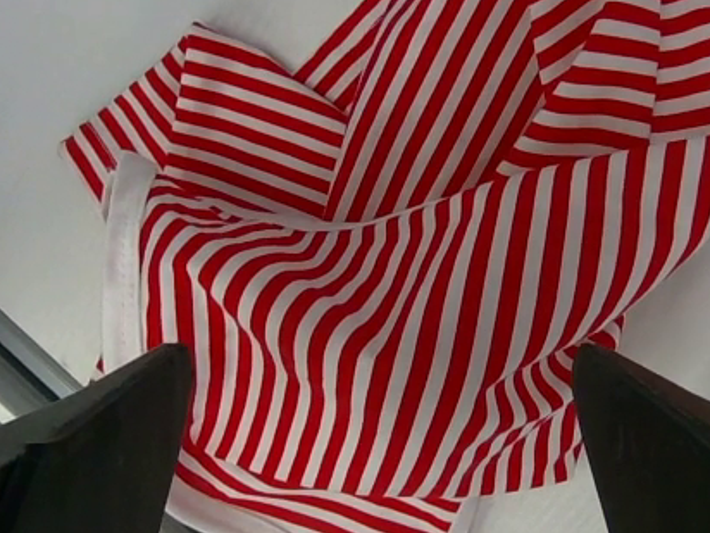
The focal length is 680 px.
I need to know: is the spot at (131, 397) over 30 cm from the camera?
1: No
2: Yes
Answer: 1
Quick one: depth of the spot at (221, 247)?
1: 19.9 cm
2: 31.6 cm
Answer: 1
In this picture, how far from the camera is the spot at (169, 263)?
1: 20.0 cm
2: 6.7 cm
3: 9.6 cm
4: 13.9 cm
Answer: 1
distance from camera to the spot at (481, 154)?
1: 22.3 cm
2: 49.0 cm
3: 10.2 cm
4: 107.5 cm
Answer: 1
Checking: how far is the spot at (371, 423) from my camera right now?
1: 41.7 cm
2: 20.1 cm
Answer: 2
